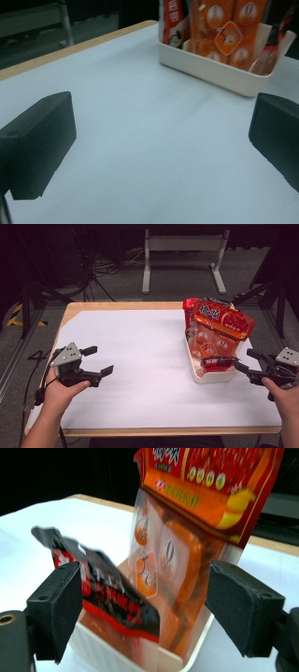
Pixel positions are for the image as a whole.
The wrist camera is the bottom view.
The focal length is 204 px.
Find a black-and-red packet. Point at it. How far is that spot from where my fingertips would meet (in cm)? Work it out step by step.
Where the fingertips would meet: at (143, 572), depth ≈ 11.2 cm
Black-and-red packet: at (103, 588), depth ≈ 14.7 cm
Ahead = object depth − fingertip depth = 14.7 − 11.2 = 3.5 cm
Right of the fingertips ≈ -2.7 cm
Down from the fingertips ≈ 1.4 cm
Total distance = √(ahead² + right² + down²) = √(3.5² + (-2.7)² + 1.4²) = 4.6 cm
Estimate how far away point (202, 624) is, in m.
0.158
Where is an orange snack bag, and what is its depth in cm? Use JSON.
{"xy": [192, 508], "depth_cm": 15.7}
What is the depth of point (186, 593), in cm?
16.3
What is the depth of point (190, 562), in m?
0.153
